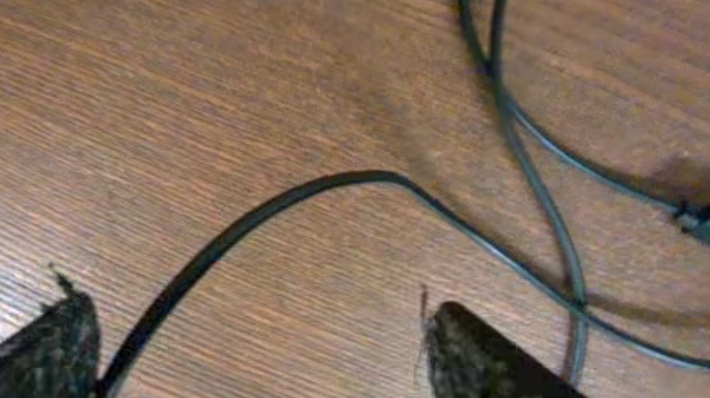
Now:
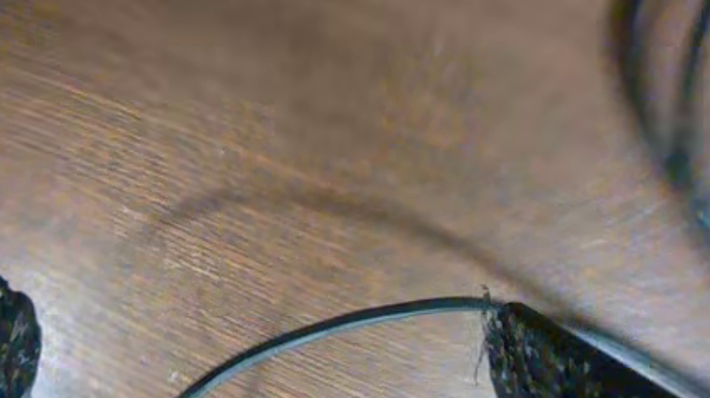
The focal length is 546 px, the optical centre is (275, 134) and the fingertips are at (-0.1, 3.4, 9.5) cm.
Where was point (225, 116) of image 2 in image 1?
[134, 43]
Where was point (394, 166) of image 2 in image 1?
[274, 85]
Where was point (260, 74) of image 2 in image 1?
[165, 7]
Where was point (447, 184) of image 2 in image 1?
[319, 101]
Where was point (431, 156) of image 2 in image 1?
[306, 77]
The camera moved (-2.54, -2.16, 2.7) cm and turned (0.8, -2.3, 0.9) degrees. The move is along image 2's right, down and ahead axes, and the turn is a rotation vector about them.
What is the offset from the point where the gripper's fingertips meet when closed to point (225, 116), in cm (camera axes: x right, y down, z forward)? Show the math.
Match in image 1: (134, 43)
Lens distortion: small
Corrected for the turn = (134, 43) rotated by (-0.8, 2.3, -0.9) degrees = (156, 54)
Shift in x = 156 - 225 = -69 px
Pixels from centre = 156 - 275 = -119 px
Depth = (focal length * move right - pixels from centre * move ahead) / shift = (546 * (-2.54) - (-119) * 2.7) / (-69) = (-1386.84 - (-321.3)) / (-69) = -1065.54 / (-69) = 15.4 cm
Right of the camera = (x - centre x) * depth / focal length = (225 - 275) * 15.4 / 546 = -1.4 cm
Down from the camera = (y - centre y) * depth / focal length = (116 - 134) * 15.4 / 546 = -0.5 cm
Offset = (right, down, depth) - fingertips = (-1.4, -0.5, 15.4) - (-0.1, 3.4, 9.5) = (-1.3, -3.9, 5.9) cm
Would the fingertips close on that exact spot? no
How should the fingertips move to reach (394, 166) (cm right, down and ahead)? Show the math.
Match in image 1: (274, 85)
Lens distortion: small
Corrected for the turn = (274, 85) rotated by (-0.8, 2.3, -0.9) degrees = (295, 92)
Shift in x = 295 - 394 = -99 px
Pixels from centre = 295 - 275 = 20 px
Depth = (focal length * move right - pixels from centre * move ahead) / shift = (546 * (-2.54) - 20 * 2.7) / (-99) = (-1386.84 - 54) / (-99) = -1440.84 / (-99) = 14.6 cm
Right of the camera = (x - centre x) * depth / focal length = (394 - 275) * 14.6 / 546 = 3.2 cm
Down from the camera = (y - centre y) * depth / focal length = (166 - 134) * 14.6 / 546 = 0.9 cm
Offset = (right, down, depth) - fingertips = (3.2, 0.9, 14.6) - (-0.1, 3.4, 9.5) = (3.3, -2.5, 5.1) cm
Would the fingertips close on that exact spot? no
